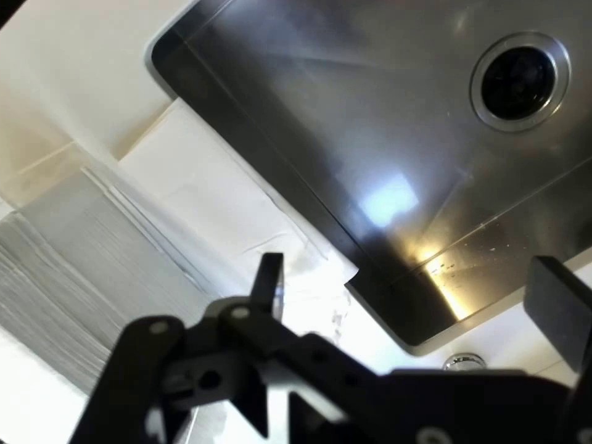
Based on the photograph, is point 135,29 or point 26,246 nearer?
point 26,246

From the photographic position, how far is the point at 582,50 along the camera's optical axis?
0.508 m

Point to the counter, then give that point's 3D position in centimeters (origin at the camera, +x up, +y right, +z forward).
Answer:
[70, 67], at (12.7, -18.5, 38.3)

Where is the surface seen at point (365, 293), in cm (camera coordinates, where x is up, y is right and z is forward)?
(-8.3, 8.0, 51.8)

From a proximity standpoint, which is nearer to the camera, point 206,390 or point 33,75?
point 206,390

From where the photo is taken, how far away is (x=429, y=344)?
497 mm

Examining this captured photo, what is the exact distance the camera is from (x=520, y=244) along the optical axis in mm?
592

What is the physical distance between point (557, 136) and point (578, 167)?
5.2 centimetres

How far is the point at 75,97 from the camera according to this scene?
0.393 meters

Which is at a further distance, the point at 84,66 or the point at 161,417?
the point at 84,66

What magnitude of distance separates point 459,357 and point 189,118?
0.369m

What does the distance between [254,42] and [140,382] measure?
49.4cm

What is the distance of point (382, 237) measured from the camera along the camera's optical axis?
61.8 centimetres

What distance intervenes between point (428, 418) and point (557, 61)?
1.874ft

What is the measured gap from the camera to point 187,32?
0.522m

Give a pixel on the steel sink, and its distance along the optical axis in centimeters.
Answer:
[402, 116], 55.0 centimeters

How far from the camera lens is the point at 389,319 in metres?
0.540

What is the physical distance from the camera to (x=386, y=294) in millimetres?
620

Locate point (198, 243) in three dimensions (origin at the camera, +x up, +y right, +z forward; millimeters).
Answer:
(-21, -93, 441)
